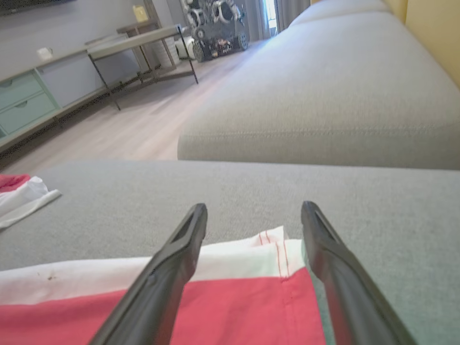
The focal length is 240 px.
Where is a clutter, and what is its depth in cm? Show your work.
Position in the image: (216, 24)
Edge pixels: (190, 31), (243, 20)
Size in pixels = sqrt((243 - 190)^2 + (31 - 20)^2) = 54 px
True size: about 67.0 cm
Distance from the camera = focal length * true size / size in pixels = 240 * 67.0 / 54 = 297.8 cm
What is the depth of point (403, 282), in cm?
13.5
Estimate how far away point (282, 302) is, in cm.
12.6
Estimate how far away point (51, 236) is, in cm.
24.5
